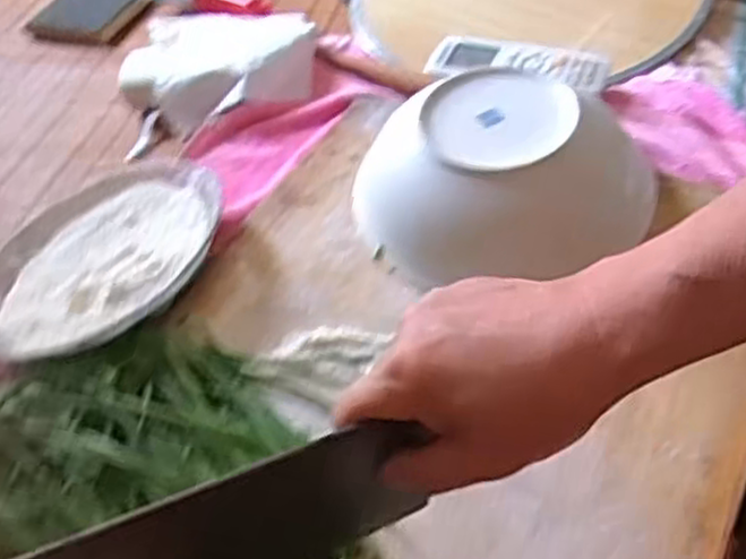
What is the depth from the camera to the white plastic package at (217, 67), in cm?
77.2
